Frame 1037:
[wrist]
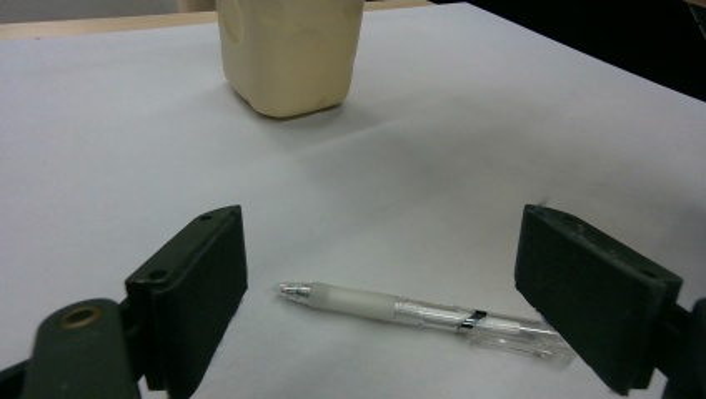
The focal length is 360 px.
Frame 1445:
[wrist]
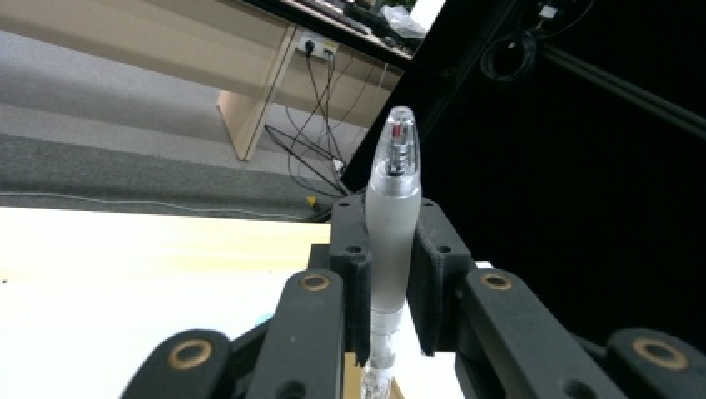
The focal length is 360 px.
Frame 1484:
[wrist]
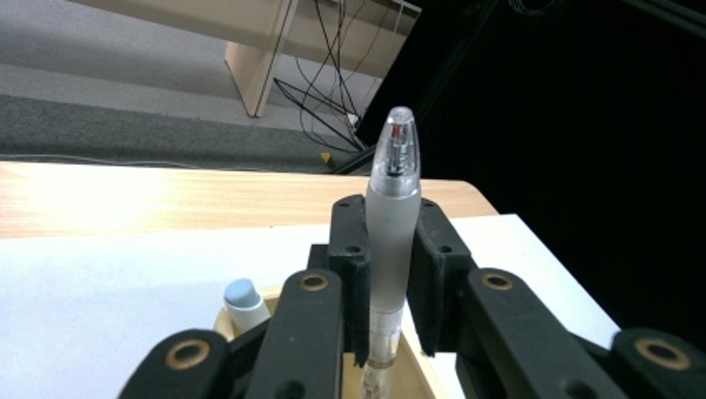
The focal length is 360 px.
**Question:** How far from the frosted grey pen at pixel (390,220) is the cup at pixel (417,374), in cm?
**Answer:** They're about 10.0 cm apart.

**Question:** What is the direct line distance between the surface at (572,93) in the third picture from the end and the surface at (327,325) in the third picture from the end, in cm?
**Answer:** Looks like 39.1 cm.

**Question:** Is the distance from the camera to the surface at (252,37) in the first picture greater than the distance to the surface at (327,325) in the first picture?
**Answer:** Yes

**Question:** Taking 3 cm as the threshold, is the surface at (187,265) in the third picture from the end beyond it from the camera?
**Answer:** Yes

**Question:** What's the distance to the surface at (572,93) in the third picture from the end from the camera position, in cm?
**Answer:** 40.0 cm, roughly.

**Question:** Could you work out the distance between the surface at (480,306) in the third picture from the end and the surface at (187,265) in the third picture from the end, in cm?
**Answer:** Roughly 15.1 cm in a straight line.

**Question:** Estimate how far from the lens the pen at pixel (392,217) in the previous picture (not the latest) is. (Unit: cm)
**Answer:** About 8.6 cm.

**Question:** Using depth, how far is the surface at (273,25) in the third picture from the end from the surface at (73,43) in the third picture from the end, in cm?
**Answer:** Around 22.2 cm, point to point.

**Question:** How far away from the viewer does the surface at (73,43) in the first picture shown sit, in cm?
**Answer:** Estimated at 31.4 cm.

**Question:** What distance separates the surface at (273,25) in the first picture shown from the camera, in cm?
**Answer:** The camera is 21.5 cm from the surface at (273,25) in the first picture shown.

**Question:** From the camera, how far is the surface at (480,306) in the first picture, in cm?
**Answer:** Close to 17.9 cm.

